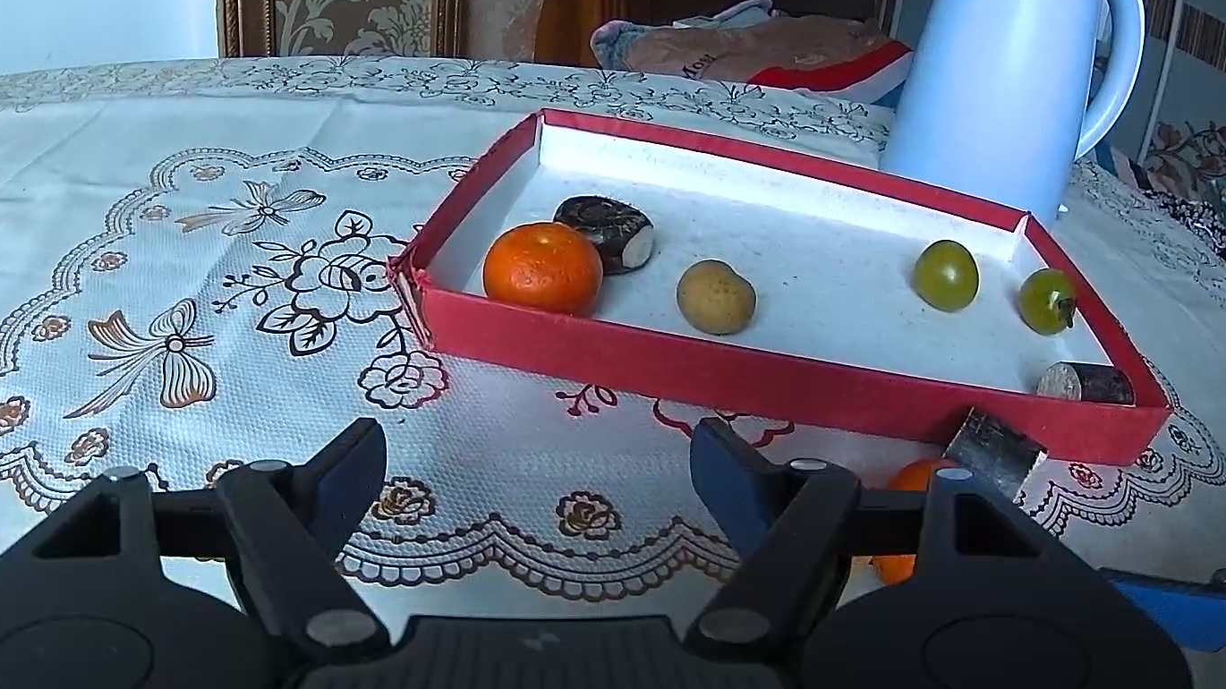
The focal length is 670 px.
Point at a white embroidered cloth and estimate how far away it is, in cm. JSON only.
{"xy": [80, 274], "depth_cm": 25.6}
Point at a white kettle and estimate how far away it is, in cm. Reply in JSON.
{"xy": [995, 116], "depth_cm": 36.3}
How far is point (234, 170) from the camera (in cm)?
36.2
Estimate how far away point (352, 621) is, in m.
0.06
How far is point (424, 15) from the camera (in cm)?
100.4
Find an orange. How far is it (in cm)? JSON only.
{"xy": [538, 266], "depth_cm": 24.1}
